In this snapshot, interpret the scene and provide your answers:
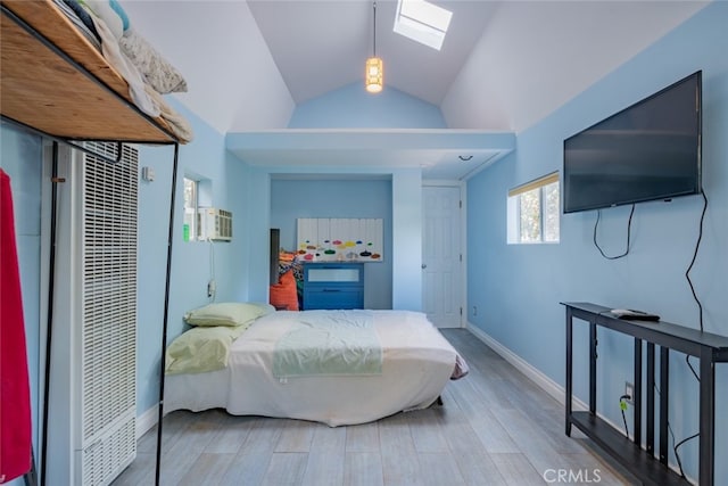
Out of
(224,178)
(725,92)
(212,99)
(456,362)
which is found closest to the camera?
(725,92)

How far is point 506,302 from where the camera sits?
12.5 feet

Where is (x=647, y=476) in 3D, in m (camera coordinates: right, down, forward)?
(1.27, 1.05, 1.62)

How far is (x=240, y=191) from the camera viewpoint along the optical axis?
4105mm

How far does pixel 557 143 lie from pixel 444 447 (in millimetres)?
2284

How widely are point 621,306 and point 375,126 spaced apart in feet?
13.1

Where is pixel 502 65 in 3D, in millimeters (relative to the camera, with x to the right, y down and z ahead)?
(1219, -1565, 3193)

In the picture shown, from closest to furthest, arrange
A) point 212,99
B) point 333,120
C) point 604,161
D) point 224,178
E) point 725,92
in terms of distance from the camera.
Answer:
point 725,92
point 604,161
point 212,99
point 224,178
point 333,120

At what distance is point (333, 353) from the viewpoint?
241 cm

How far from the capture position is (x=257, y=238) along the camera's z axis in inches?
174

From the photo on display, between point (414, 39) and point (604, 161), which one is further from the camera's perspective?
point (414, 39)

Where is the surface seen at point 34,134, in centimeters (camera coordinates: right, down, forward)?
(-131, -43, 144)

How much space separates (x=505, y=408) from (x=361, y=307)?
246 centimetres

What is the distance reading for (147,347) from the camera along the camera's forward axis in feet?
7.52

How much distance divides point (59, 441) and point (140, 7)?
6.96ft

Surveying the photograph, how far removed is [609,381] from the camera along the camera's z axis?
222cm

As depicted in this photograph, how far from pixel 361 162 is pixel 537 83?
1950 mm

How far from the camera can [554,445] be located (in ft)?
7.01

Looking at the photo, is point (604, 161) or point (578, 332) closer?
point (604, 161)

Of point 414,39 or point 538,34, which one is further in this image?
point 414,39

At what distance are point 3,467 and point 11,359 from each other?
31 centimetres

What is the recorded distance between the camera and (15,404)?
1.05 metres

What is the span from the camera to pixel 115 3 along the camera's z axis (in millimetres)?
1115
